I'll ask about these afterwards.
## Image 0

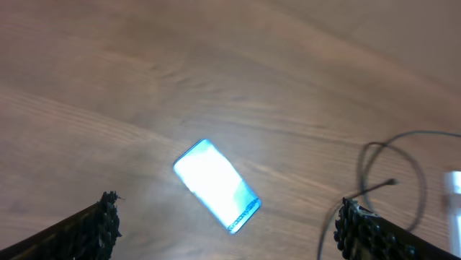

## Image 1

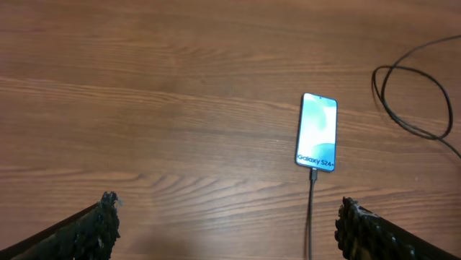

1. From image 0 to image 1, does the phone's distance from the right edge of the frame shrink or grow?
shrink
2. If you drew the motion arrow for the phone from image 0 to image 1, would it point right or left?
right
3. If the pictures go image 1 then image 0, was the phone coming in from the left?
no
